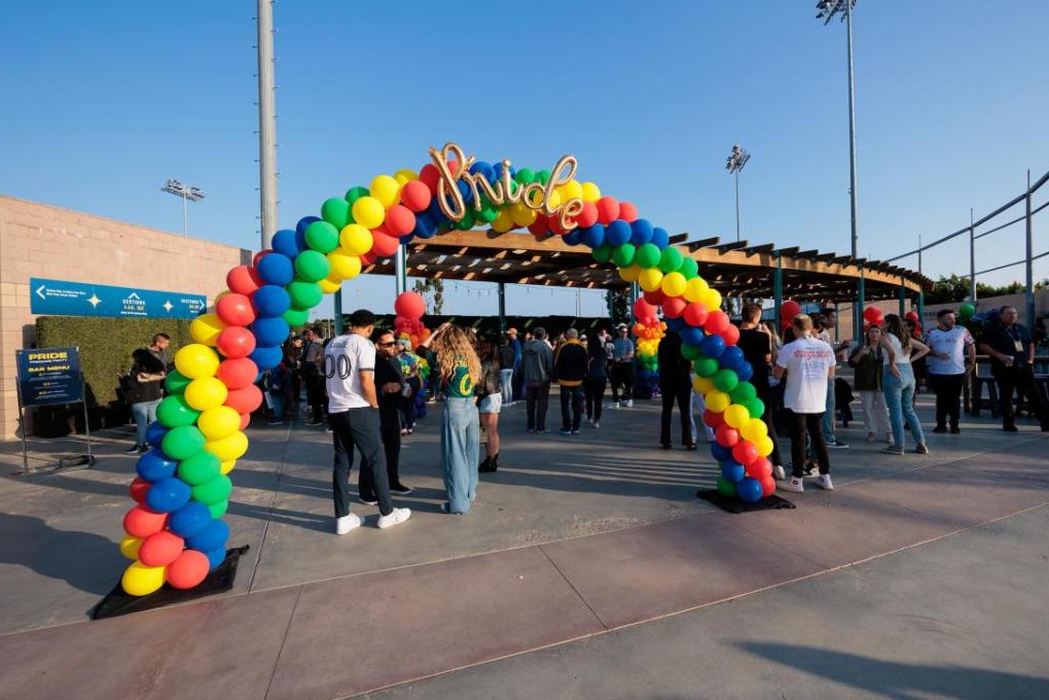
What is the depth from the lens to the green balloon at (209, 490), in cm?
371.1
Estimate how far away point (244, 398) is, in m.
3.88
